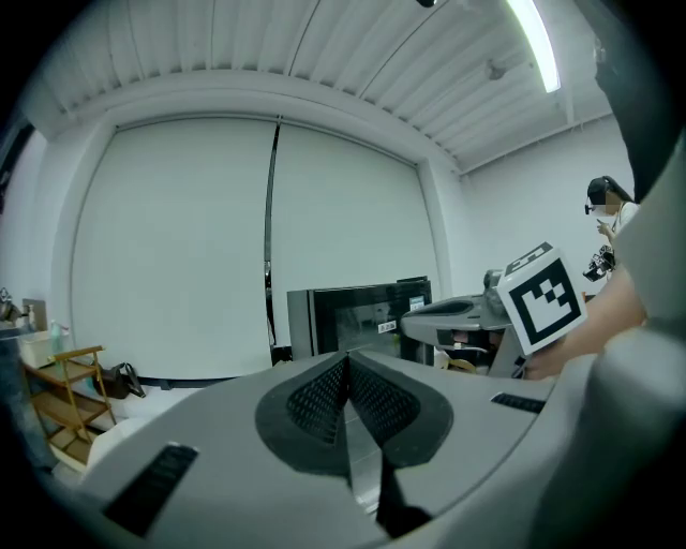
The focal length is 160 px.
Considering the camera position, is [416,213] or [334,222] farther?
[416,213]

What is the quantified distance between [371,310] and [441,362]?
4.557 feet

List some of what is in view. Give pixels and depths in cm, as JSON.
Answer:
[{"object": "fridge", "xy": [353, 316], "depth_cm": 33.6}]

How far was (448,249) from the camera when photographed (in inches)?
64.12

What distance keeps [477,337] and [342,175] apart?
1547 mm

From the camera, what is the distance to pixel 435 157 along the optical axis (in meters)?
1.799

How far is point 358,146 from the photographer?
4.825ft

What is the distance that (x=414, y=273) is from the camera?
5.246 feet

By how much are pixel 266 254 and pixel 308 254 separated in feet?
0.954

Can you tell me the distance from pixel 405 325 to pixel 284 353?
108.3 cm

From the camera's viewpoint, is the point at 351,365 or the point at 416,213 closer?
the point at 351,365

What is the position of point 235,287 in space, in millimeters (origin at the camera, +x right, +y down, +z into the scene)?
(-678, 91, 898)

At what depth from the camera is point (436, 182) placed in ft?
5.707

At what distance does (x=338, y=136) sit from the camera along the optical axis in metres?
1.363

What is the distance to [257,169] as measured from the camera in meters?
0.992

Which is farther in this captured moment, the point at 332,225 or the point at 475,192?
the point at 475,192

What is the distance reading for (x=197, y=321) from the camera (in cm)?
77.3

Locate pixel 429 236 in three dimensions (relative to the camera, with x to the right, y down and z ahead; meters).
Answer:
(1.020, -0.444, 1.785)
